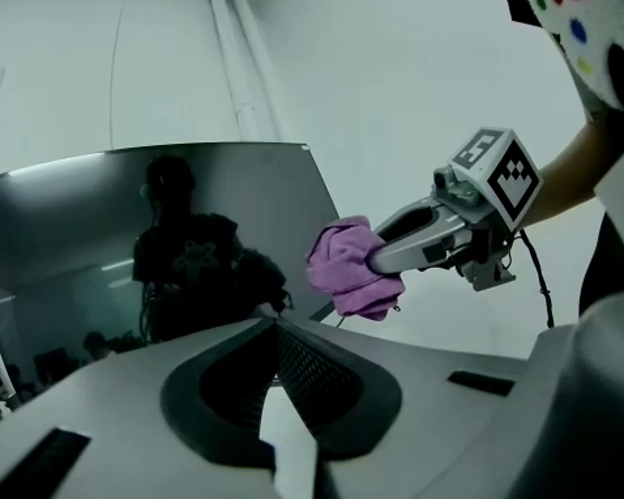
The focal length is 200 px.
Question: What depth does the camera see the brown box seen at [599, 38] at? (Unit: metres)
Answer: No brown box in view, so I can't say.

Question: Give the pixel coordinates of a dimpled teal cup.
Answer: I don't see the dimpled teal cup anywhere in the frame.

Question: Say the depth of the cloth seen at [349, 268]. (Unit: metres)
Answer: I'd estimate 0.214 meters.

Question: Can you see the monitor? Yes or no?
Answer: yes

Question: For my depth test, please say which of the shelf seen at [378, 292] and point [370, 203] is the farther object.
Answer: I can't answer that: there isn't a shelf in the photo.

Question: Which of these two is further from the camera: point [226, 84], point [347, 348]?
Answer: I'd go with point [226, 84].

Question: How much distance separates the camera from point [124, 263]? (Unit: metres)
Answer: Maybe 0.178 meters.

